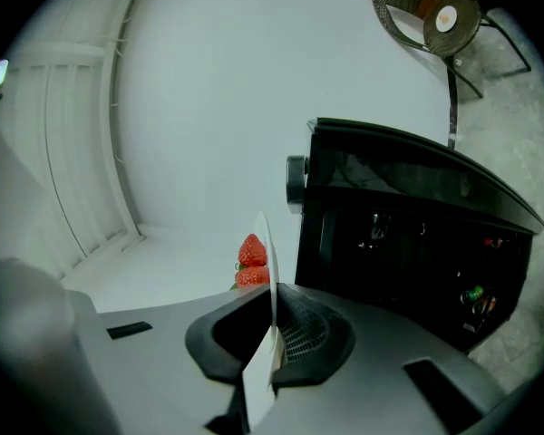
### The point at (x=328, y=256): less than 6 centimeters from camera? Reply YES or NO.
NO

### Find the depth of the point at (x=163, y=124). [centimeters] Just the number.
69.1

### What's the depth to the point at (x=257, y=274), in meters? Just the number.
0.122

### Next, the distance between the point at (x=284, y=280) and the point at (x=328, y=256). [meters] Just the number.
0.748

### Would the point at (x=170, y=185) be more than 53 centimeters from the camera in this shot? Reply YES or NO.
YES

